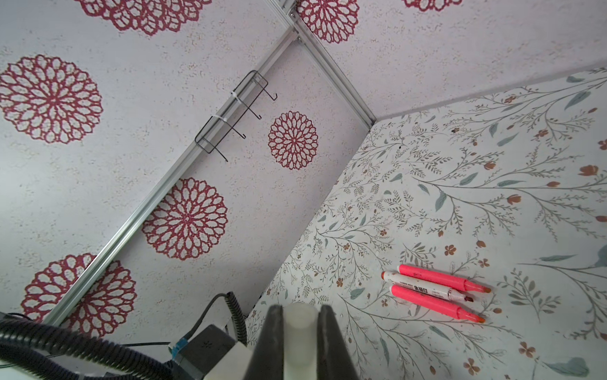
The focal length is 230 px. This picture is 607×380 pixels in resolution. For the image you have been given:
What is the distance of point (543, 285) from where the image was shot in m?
0.251

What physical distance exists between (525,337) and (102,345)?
0.361 meters

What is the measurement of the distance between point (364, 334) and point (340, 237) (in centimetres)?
21.2

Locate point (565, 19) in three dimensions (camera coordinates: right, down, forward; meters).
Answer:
(0.404, -0.246, 0.355)

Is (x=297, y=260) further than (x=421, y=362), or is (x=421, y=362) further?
(x=297, y=260)

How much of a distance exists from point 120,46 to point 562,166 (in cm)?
83.9

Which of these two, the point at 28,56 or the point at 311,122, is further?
the point at 311,122

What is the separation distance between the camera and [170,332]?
2.074 ft

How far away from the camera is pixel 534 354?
0.229 metres

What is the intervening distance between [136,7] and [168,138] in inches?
11.26

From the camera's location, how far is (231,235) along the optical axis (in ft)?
2.213

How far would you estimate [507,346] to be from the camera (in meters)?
0.244

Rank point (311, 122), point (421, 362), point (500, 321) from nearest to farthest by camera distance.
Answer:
point (500, 321)
point (421, 362)
point (311, 122)

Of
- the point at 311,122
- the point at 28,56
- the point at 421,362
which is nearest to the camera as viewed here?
the point at 421,362

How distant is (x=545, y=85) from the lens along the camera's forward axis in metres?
0.387

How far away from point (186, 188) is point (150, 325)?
35.0 centimetres

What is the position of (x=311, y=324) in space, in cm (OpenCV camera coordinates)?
(0.3, 4.9, 9.2)

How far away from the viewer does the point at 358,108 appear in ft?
2.601

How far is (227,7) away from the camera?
0.611m

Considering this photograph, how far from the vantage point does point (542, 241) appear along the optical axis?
273mm

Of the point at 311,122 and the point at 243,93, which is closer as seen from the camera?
the point at 243,93

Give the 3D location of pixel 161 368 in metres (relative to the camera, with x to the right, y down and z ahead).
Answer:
(-0.089, 0.105, 0.146)

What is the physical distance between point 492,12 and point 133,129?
0.772 m
